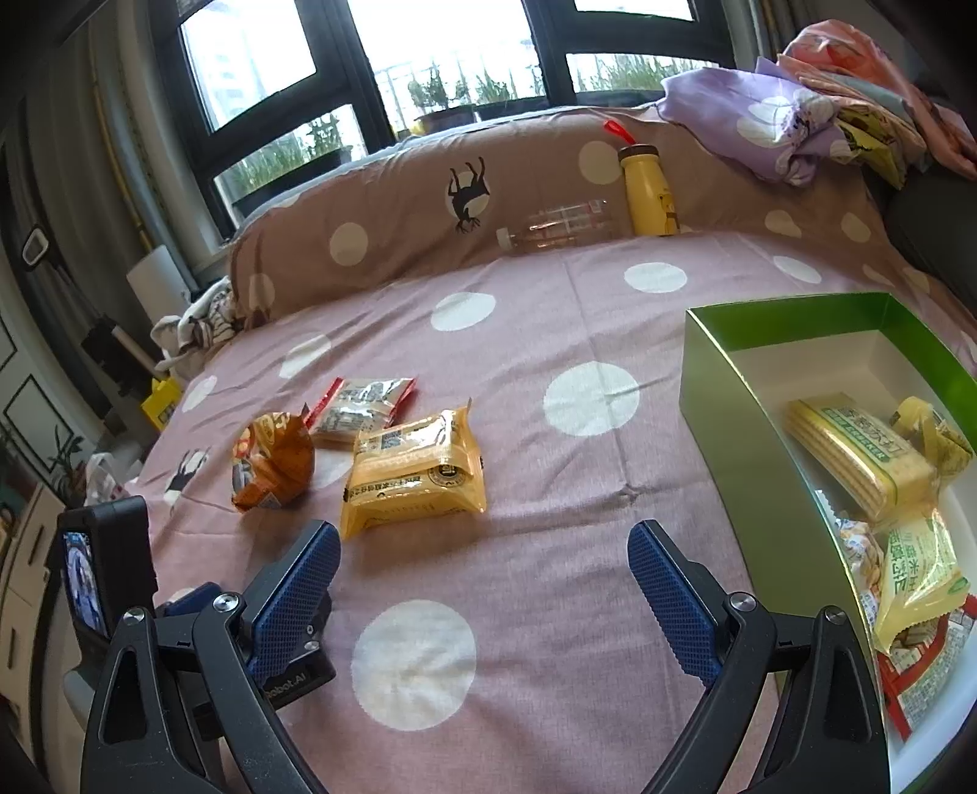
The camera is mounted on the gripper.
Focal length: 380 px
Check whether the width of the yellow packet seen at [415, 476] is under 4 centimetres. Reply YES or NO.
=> NO
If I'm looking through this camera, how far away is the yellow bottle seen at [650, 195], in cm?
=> That's 41.0 centimetres.
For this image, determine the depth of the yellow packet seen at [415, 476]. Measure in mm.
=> 205 millimetres or so.
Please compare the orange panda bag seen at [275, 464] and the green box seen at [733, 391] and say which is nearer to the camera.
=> Should be the green box.
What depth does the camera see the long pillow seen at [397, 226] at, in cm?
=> It's about 51.0 centimetres away.
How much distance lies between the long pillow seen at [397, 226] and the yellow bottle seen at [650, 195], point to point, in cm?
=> roughly 37.1 centimetres
